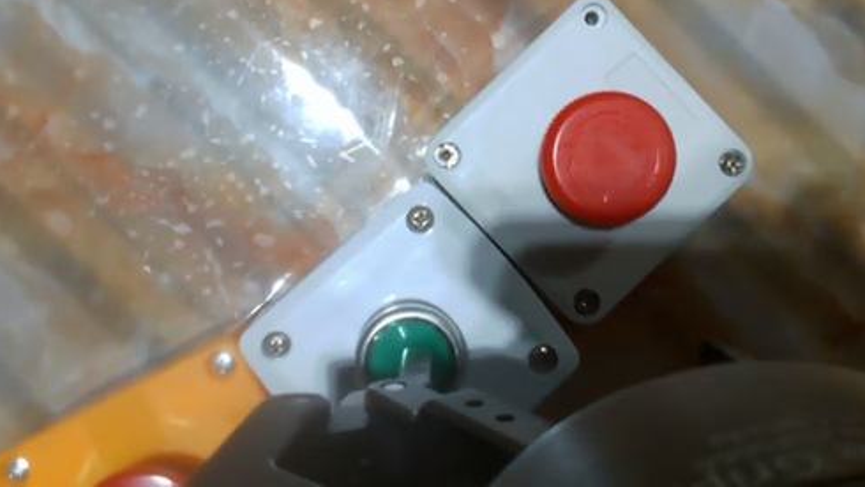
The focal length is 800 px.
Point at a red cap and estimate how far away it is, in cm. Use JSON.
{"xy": [608, 154], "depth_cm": 20.5}
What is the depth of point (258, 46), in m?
0.294
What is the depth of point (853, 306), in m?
0.304
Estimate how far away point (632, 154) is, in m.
0.205
